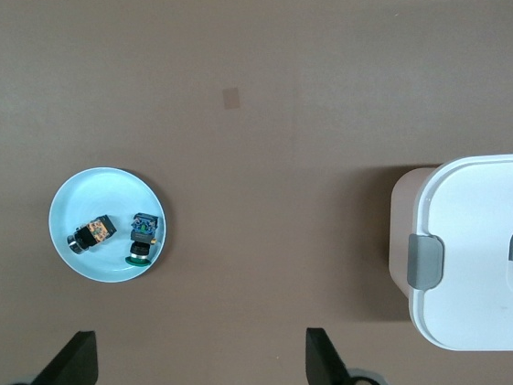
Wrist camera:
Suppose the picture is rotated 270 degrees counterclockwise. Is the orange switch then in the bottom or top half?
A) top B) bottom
A
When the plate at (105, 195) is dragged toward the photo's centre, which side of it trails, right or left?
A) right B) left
B
